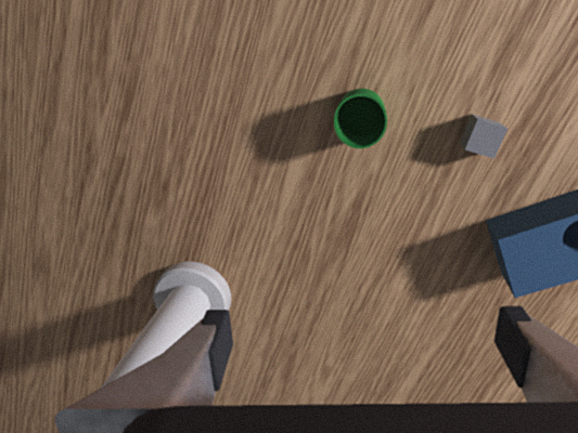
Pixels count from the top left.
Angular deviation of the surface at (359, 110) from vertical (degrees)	90
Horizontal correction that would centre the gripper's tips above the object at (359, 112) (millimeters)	14
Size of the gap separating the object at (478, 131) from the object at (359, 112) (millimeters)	79
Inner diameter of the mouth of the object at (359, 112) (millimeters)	45
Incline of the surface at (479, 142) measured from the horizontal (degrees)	0
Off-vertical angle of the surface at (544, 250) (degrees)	90
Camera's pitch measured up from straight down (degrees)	23
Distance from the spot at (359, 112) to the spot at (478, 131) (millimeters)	115
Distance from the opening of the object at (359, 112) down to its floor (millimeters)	47
